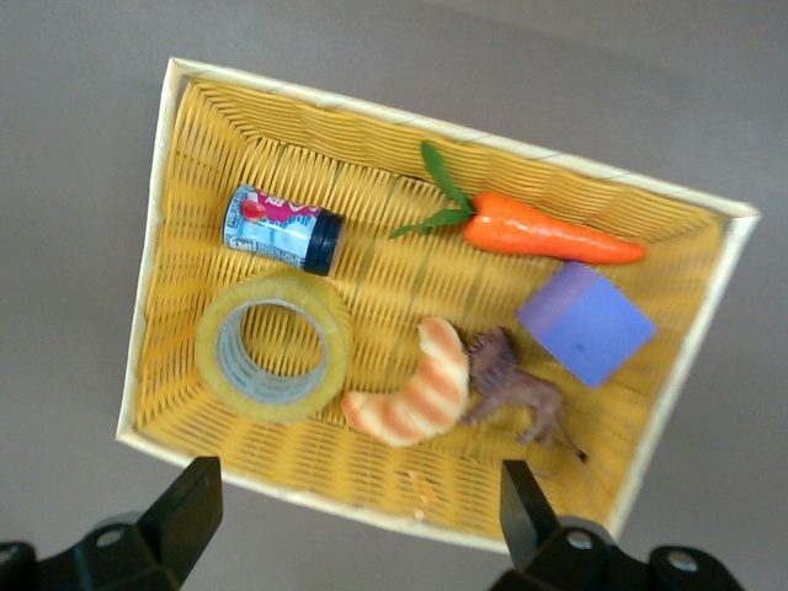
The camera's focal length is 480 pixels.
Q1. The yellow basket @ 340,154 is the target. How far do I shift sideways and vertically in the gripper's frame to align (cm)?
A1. Move 2.9 centimeters to the left and 14.2 centimeters up.

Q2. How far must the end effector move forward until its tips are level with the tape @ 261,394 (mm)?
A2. Looks like 195 millimeters.

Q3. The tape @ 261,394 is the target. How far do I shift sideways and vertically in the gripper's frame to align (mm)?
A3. To center the tape @ 261,394 on the tool axis, the gripper moves 90 millimeters to the left and 37 millimeters down.

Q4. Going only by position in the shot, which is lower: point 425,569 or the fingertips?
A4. In the shot, point 425,569 appears lower than the fingertips.

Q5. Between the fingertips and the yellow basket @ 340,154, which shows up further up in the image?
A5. The yellow basket @ 340,154 is further up in the image.

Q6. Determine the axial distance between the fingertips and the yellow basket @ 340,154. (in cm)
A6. Around 20.3 centimeters forward.

